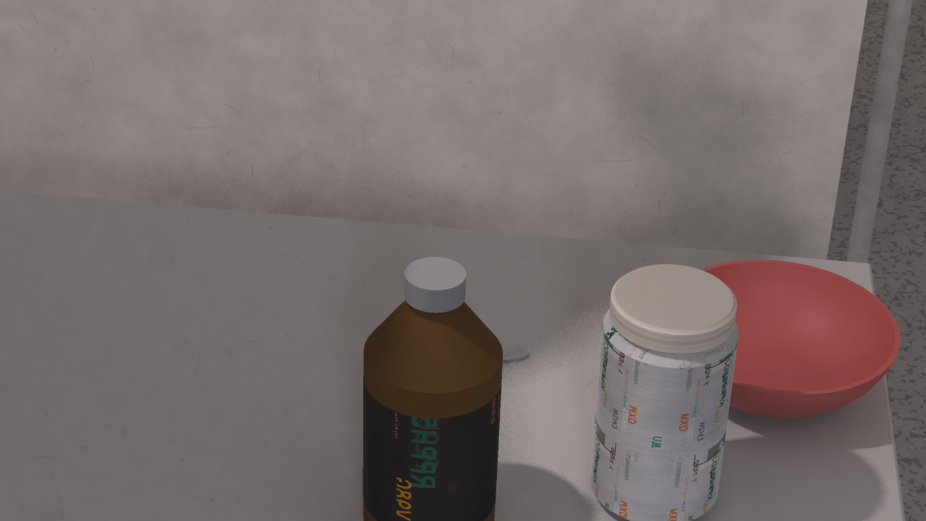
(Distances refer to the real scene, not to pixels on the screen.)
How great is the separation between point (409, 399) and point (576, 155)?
0.65 m

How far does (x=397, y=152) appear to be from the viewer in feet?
5.11

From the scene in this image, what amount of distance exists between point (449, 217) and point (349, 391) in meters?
0.51

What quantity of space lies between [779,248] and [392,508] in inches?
27.23

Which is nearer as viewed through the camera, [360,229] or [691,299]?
[691,299]

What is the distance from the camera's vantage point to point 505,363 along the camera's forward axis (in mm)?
1117

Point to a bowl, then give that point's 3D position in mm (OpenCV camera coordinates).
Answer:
(804, 338), at (206, 47, 1135)

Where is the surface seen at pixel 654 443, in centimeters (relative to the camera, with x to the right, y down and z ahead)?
(9.7, 9.3, 96.0)

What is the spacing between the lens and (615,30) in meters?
1.48

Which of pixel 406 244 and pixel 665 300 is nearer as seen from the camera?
pixel 665 300

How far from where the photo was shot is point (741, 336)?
3.731 ft

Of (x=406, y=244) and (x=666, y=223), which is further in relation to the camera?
(x=666, y=223)

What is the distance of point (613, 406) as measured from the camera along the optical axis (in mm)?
964

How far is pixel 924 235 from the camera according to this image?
268.0cm

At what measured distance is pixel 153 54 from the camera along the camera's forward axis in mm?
1535

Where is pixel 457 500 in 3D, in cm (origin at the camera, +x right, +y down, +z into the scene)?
(-0.3, 12.1, 95.1)

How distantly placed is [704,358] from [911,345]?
1579mm

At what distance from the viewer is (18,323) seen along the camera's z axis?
3.730ft

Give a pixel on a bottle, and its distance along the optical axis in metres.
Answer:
[431, 404], 0.916 metres
